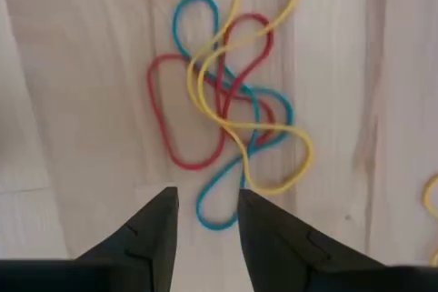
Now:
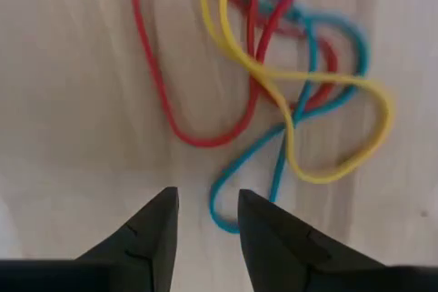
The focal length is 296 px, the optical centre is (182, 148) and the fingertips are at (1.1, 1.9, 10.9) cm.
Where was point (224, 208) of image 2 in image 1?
[206, 211]
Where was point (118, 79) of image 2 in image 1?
[137, 126]
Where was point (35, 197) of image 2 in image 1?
[81, 206]
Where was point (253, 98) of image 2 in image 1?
[222, 139]
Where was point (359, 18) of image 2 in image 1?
[285, 91]
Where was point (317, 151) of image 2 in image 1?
[265, 173]
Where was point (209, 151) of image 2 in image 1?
[195, 172]
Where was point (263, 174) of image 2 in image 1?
[232, 189]
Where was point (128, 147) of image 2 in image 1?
[142, 171]
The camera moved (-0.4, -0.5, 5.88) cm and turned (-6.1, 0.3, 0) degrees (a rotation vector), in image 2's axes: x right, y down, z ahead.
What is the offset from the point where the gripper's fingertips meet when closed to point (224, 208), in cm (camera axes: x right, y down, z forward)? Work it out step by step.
In image 1: (206, 211)
Lens distortion: small
Without the rotation = (206, 211) rotated by (6.1, -0.3, 0) degrees = (204, 179)
Shift in y = 179 - 208 = -29 px
Pixels from centre = 179 - 148 = 31 px
Depth = (focal length * move down - pixels from centre * move ahead) / shift = (296 * (-0.5) - 31 * 5.88) / (-29) = (-148 - 182.28) / (-29) = -330.28 / (-29) = 11.4 cm
Right of the camera = (x - centre x) * depth / focal length = (224 - 182) * 11.4 / 296 = 1.6 cm
Down from the camera = (y - centre y) * depth / focal length = (208 - 148) * 11.4 / 296 = 2.3 cm
From the fingertips = (right, down, depth) - fingertips = (1.6, 2.3, 11.4) - (1.1, 1.9, 10.9) = (0.5, 0.4, 0.5) cm
Between the fingers? yes
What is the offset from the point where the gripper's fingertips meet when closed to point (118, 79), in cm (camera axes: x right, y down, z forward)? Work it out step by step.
In image 1: (137, 126)
Lens distortion: small
Without the rotation = (137, 126) rotated by (6.1, -0.3, 0) degrees = (135, 94)
Shift in x = 135 - 118 = 17 px
Pixels from centre = 135 - 182 = -47 px
Depth = (focal length * move right - pixels from centre * move ahead) / shift = (296 * (-0.4) - (-47) * 5.88) / 17 = (-118.4 - (-276.36)) / 17 = 157.96 / 17 = 9.3 cm
Right of the camera = (x - centre x) * depth / focal length = (118 - 182) * 9.3 / 296 = -2.0 cm
Down from the camera = (y - centre y) * depth / focal length = (79 - 148) * 9.3 / 296 = -2.2 cm
From the fingertips = (right, down, depth) - fingertips = (-2.0, -2.2, 9.3) - (1.1, 1.9, 10.9) = (-3.1, -4.1, -1.6) cm
Between the fingers? no
